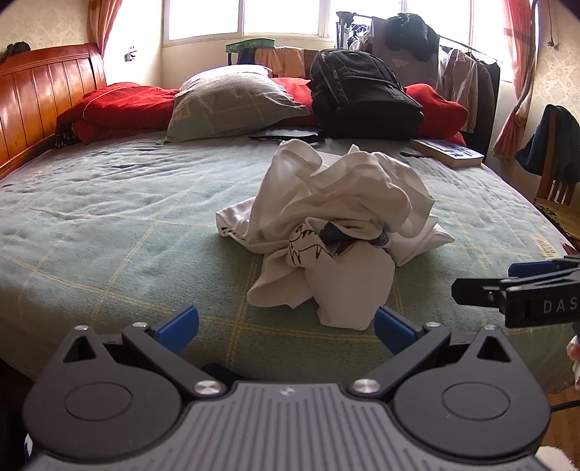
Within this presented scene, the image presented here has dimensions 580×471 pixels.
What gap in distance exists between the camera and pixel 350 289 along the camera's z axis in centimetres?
22.8

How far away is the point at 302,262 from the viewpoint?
0.229m

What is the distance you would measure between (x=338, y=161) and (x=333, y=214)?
5.6 cm

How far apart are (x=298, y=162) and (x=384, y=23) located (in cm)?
195.3

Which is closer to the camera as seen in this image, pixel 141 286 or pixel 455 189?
pixel 141 286

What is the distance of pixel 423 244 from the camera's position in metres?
0.296

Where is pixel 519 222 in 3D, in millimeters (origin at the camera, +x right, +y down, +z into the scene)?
(520, -50, 438)

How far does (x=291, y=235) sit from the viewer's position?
0.799 feet

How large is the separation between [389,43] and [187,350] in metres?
2.083

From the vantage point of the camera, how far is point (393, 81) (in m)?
0.741

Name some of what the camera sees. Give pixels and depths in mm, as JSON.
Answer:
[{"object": "green checked bedspread", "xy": [109, 225], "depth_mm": 349}]

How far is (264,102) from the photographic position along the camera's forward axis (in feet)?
2.467

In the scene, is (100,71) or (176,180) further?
(100,71)

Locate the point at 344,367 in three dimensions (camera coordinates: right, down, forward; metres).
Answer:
(0.049, 0.106, 0.213)

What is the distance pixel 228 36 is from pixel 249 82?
1.880 metres

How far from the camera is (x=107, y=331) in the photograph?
0.219 meters

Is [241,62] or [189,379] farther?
[241,62]

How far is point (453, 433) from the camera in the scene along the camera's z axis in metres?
0.040
